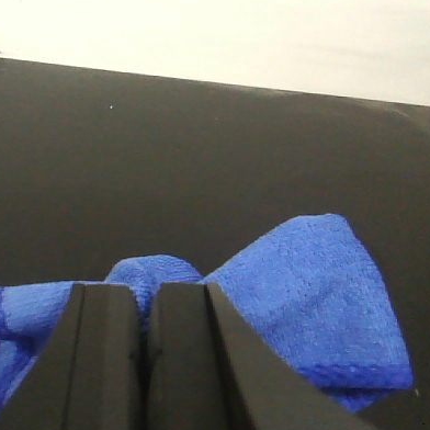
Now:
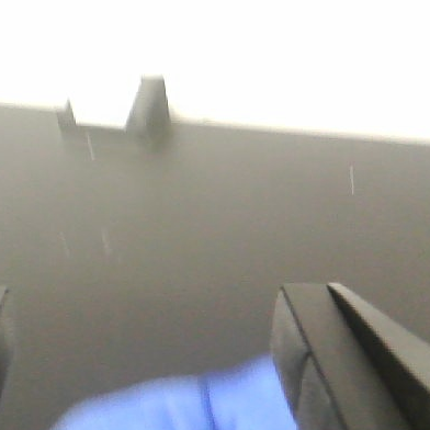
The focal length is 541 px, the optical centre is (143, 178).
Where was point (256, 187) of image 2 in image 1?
[39, 105]
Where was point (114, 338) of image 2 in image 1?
out of view
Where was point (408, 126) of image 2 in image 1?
[154, 63]
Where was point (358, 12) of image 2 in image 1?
out of view
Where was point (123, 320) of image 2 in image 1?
out of view
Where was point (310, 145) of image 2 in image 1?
[84, 76]
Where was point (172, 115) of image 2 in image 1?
out of view
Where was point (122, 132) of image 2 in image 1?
out of view
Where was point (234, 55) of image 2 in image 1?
out of view
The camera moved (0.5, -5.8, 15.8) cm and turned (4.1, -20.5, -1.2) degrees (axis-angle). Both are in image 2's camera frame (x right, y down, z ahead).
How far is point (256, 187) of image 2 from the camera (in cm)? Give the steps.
In image 1: (39, 105)
Lens distortion: small
Without the rotation = (39, 105) rotated by (-4.1, 20.5, 1.2) degrees = (236, 145)
Disparity in y = 145 − 187 = -42 px
Pixels from centre = 145 − 178 = -33 px
Depth = (focal length × move down − pixels from centre × move ahead) ÷ disparity = (541 × (-5.8) − (-33) × 15.8) ÷ (-42) = (-3137.8 − (-521.4)) ÷ (-42) = -2616.4 ÷ (-42) = 62.3 cm
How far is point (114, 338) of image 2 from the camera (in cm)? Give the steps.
In image 1: out of view, so can't triangulate
Depth by eye ≈ 45.9 cm
